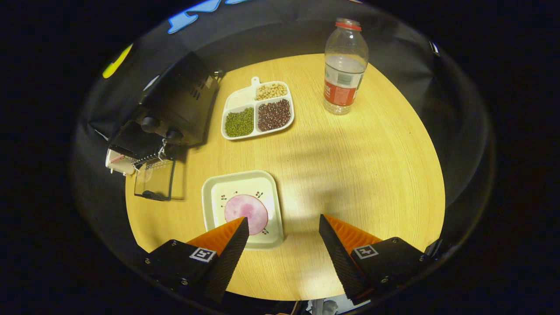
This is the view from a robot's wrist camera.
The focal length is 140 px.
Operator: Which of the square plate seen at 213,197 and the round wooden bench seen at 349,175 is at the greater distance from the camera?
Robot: square plate
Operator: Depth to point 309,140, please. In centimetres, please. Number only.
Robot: 23.8
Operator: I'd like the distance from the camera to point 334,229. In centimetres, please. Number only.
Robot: 10.8
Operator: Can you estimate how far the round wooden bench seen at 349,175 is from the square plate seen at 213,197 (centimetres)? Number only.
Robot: 25.5
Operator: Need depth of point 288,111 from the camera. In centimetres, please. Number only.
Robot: 25.0
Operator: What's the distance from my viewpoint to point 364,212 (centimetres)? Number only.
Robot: 18.1
